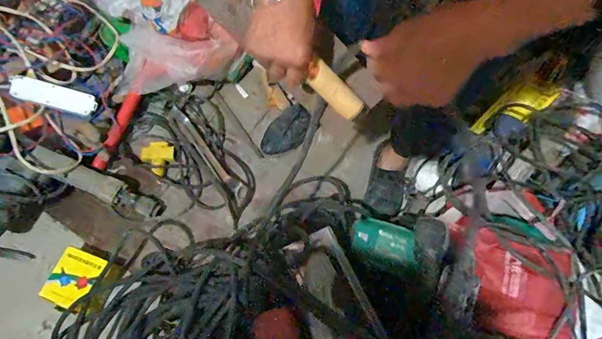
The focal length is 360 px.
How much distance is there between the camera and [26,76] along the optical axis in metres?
0.794

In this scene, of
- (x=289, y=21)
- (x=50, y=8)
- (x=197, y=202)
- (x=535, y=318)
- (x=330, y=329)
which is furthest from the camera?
(x=50, y=8)

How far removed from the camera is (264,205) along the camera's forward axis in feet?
2.805

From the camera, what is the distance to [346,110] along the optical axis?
45.4 centimetres

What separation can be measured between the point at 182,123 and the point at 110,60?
0.234 m

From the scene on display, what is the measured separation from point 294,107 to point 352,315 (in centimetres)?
50.3

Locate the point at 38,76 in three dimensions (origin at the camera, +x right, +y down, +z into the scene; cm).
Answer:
(-60.8, -21.7, 82.4)

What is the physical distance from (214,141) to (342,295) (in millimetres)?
497

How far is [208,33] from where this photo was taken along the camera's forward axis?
2.851 feet

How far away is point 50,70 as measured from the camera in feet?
2.760

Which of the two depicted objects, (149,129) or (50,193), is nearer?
(50,193)

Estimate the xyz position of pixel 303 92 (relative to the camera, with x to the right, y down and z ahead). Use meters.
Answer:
(0.003, -0.105, 0.495)

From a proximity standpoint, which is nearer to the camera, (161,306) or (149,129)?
(161,306)

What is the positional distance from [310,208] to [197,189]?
28.1 centimetres

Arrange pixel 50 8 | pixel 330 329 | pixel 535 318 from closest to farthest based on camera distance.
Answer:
pixel 535 318 < pixel 330 329 < pixel 50 8

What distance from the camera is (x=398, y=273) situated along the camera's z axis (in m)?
0.660

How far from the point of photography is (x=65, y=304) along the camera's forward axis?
728mm

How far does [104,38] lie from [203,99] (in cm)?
32.8

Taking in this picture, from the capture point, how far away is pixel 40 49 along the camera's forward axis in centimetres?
83.4

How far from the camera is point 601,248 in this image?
0.690 metres

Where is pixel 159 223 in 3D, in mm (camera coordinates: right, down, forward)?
(-334, 129, 847)

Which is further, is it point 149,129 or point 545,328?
point 149,129

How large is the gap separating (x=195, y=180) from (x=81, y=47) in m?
0.472
